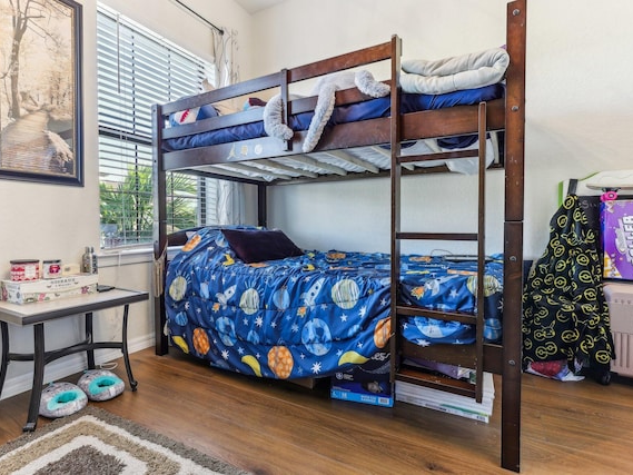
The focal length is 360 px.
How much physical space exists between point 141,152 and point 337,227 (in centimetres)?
167

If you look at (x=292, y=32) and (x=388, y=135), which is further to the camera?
(x=292, y=32)

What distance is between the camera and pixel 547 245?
92.5 inches

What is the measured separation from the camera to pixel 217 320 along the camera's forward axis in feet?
6.92

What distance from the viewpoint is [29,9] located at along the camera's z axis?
75.1 inches

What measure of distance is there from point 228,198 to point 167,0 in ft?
5.21

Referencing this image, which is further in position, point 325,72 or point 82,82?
point 82,82

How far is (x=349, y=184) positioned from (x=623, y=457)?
2.36 meters

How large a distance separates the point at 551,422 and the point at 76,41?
323 centimetres

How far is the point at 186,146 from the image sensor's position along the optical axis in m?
2.26

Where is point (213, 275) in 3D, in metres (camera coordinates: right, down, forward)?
(-0.64, 0.23, 2.19)

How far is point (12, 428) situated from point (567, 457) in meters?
2.33

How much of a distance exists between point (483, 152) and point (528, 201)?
1477mm

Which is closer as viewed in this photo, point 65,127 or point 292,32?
point 65,127

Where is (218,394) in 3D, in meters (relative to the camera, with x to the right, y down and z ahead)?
(-0.52, 0.84, 1.91)

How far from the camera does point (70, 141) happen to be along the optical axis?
6.87 ft

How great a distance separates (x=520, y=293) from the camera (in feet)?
4.36

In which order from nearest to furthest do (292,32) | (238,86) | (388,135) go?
(388,135)
(238,86)
(292,32)

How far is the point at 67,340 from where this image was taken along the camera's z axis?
2124 millimetres

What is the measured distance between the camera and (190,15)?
9.58ft

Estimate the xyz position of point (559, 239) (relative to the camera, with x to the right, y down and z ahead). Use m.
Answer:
(1.51, 0.01, 2.22)

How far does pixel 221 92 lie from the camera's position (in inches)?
79.4

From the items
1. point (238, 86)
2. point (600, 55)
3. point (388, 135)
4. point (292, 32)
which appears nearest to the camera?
point (388, 135)
